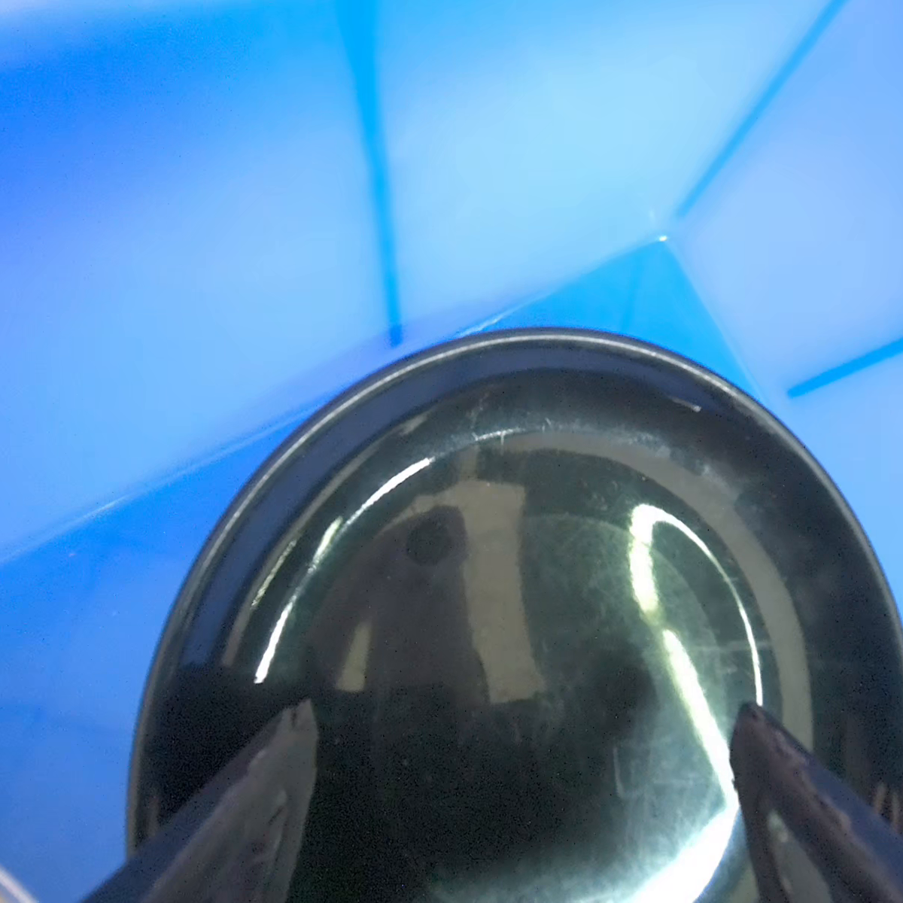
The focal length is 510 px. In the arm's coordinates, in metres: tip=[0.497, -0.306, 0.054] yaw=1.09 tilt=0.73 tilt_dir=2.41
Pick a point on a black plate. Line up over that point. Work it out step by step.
Black plate: pixel (548, 547)
Going straight down, the gripper lands at: (516, 721)
Error right in the picture ≈ 0.007 m
Error up in the picture ≈ 0.033 m
Picture right, in the arm's axes = (cos(yaw), sin(yaw)) = (cos(1.09), sin(1.09)) = (0.462, 0.887)
Picture up, in the arm's axes = (-sin(yaw), cos(yaw)) = (-0.887, 0.462)
Move = error right × picture right + error up × picture up = 0.007 × (0.462, 0.887) + 0.033 × (-0.887, 0.462) = (-0.026, 0.021) m
Target = tip + move = (0.497, -0.306) + (-0.026, 0.021) = (0.471, -0.285) m
Distance to move = √((-0.026)² + 0.021²) = 0.033 m
Already lined up (within 0.02 m)? 0.033 ≥ 0.02, so no
